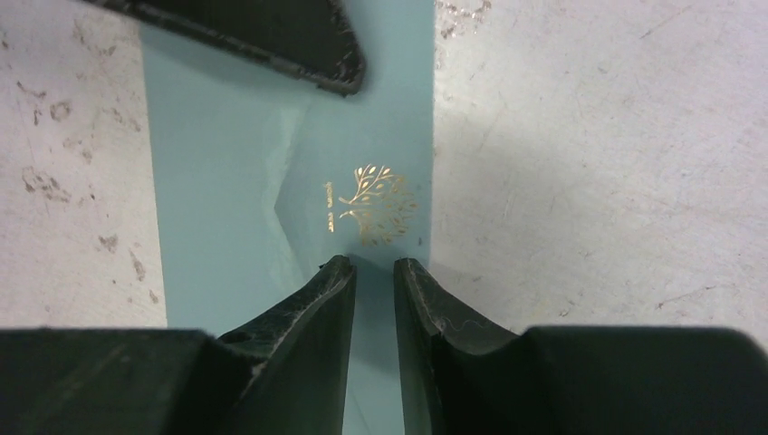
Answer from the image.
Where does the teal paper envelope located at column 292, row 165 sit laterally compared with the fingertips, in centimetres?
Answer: Left: 3.1 cm.
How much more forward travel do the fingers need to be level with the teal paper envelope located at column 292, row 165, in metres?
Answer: 0.031 m.
